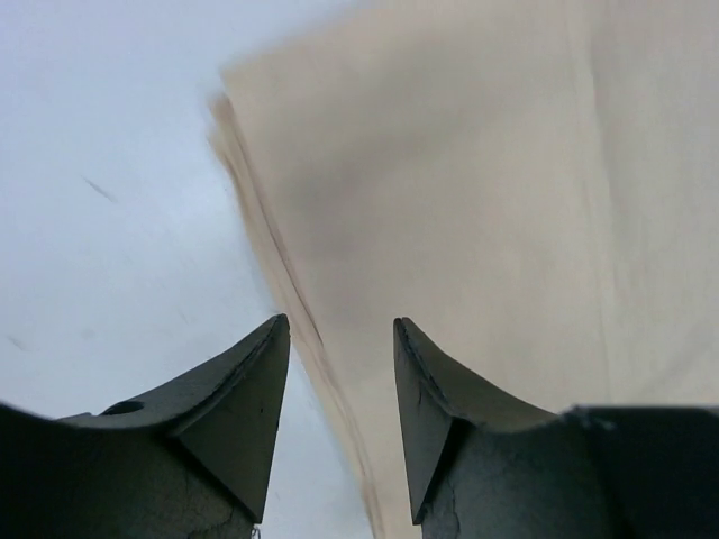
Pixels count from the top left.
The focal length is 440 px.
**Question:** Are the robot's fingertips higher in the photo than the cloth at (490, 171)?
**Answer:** no

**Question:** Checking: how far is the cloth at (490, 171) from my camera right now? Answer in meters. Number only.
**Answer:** 0.256

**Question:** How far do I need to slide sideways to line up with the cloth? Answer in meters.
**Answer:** 0.080 right

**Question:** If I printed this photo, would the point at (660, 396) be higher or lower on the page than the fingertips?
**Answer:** lower

